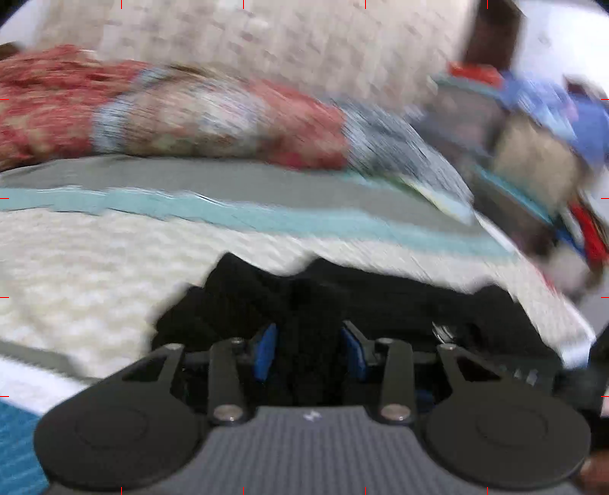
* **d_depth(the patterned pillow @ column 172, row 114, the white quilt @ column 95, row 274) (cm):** 27.7
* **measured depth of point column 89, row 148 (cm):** 45.0
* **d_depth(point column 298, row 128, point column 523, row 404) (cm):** 59.4
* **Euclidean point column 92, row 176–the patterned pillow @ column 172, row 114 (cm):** 22.8
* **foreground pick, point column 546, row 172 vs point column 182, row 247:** point column 182, row 247
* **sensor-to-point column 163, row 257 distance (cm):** 31.4
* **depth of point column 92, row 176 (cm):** 41.9
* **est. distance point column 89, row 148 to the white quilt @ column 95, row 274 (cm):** 42.3
